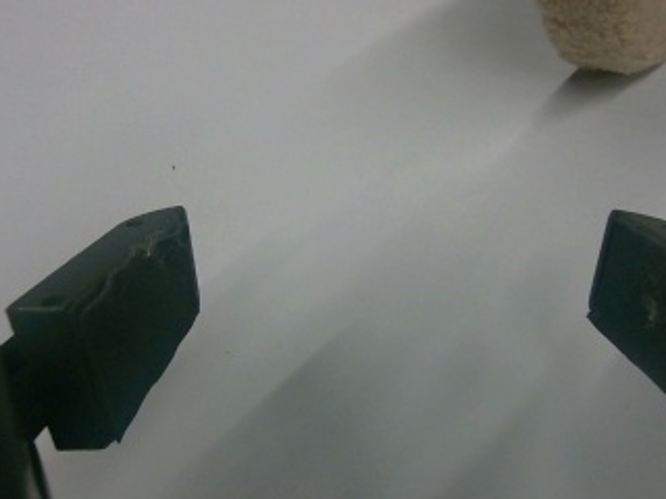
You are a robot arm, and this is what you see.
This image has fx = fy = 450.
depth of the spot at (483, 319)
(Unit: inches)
The spot at (483, 319) lies at roughly 4.9 inches from the camera.
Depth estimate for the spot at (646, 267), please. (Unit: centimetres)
The camera sees the spot at (646, 267) at a depth of 7.6 centimetres.
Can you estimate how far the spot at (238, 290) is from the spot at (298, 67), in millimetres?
The segment joining the spot at (298, 67) and the spot at (238, 290) has a length of 113 millimetres.
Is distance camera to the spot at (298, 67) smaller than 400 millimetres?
yes
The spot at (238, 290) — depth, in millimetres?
The spot at (238, 290) has a depth from the camera of 140 millimetres.
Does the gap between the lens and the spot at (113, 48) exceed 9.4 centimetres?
yes
